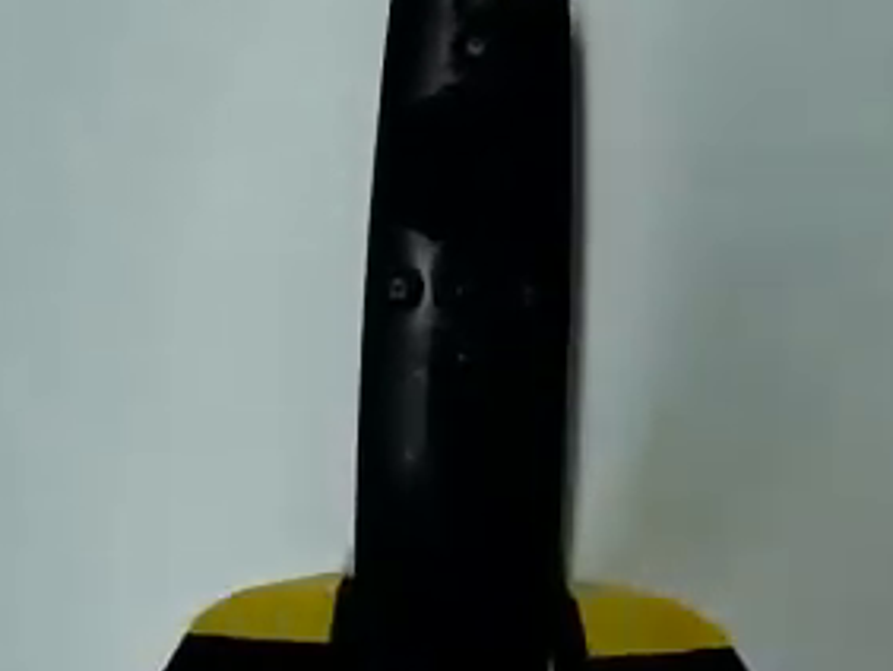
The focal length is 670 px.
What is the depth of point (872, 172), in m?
0.140
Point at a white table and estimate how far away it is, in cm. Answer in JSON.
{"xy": [55, 226], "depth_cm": 14.7}
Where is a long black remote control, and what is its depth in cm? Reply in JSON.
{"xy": [460, 340], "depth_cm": 11.3}
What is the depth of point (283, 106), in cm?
14.8
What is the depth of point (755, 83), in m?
0.144
